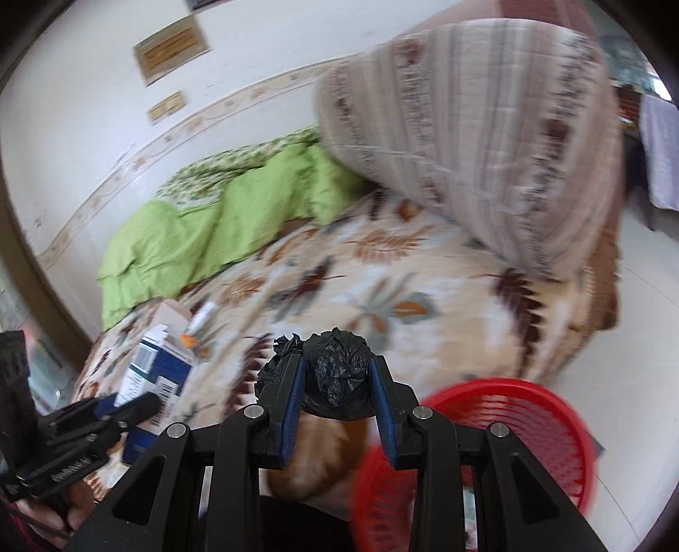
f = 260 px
### From where the camera stands, is the carton at pixel [155, 370] or the crumpled black plastic bag at pixel [335, 378] closer? Reply in plain English.
Between the carton at pixel [155, 370] and the crumpled black plastic bag at pixel [335, 378], the one more in the foreground is the crumpled black plastic bag.

### Along the viewing direction, how far away is the surface at [236, 338]? Reply in plain English.
The surface at [236, 338] appears at a camera distance of 42.6 cm.

### What distance separates the surface at [501, 406] from the camera? Reply in plain English.
The range from the camera to the surface at [501, 406] is 20.1 cm.

### Camera distance of the surface at [298, 172]? Reply in plain English.
The depth of the surface at [298, 172] is 74.5 cm.

### Say which is nearer to the lens: the surface at [270, 232] or the surface at [412, 483]. Reply in plain English.
Of the two, the surface at [270, 232] and the surface at [412, 483], the one nearest the camera is the surface at [412, 483].

### Kindly provide the distance between the crumpled black plastic bag at pixel [335, 378] and the carton at pixel [155, 370]. Reply in plain English.
In the real scene, the crumpled black plastic bag at pixel [335, 378] and the carton at pixel [155, 370] are separated by 14.6 cm, point to point.

### If I'm looking through this camera, how far away is the surface at [336, 286]? Reply in plain English.
The z-distance from the camera to the surface at [336, 286] is 44.9 cm.

### How far into the scene is the surface at [407, 170], counting from the camera? Reply in plain English.
Along the camera's viewing axis, the surface at [407, 170] is 46.3 cm out.

